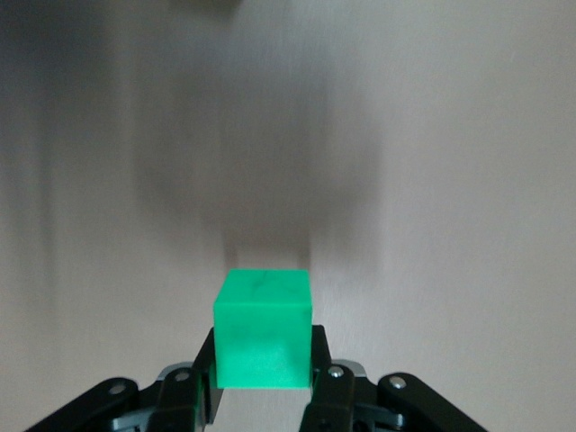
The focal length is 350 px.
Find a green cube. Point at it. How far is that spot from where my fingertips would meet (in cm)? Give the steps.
Where the fingertips would meet: pixel (267, 344), depth ≈ 16.4 cm
Green cube: pixel (263, 306), depth ≈ 12.2 cm
Ahead = object depth − fingertip depth = 12.2 − 16.4 = -4.2 cm
Right of the fingertips ≈ 0.1 cm
Down from the fingertips ≈ -2.9 cm
Distance = √(ahead² + right² + down²) = √((-4.2)² + 0.1² + (-2.9)²) = 5.1 cm
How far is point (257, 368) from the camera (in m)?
0.123
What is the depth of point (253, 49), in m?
0.191
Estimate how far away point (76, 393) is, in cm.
22.0
